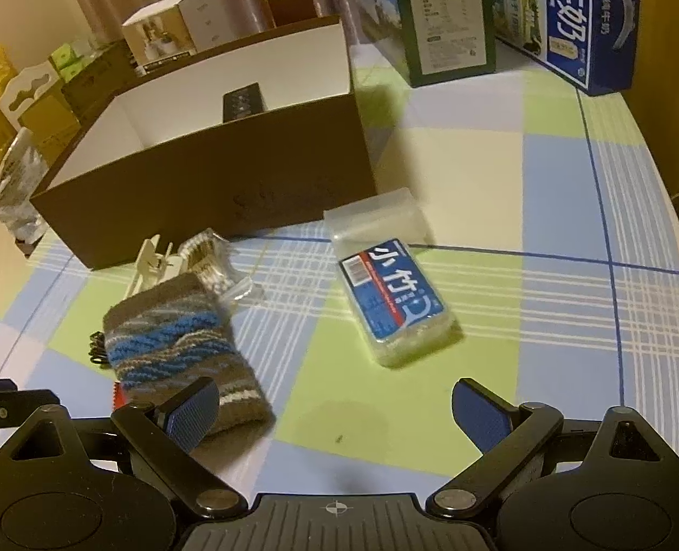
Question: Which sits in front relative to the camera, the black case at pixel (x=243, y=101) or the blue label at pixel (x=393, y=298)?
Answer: The blue label

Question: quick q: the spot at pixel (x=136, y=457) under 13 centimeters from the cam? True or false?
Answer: True

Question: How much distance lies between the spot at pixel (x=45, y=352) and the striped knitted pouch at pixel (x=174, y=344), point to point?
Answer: 0.213 meters

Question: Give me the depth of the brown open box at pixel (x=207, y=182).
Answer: 0.330 meters

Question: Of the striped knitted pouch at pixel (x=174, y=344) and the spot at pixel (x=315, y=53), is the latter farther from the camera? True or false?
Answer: True

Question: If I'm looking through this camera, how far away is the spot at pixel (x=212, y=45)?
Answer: 0.612 meters

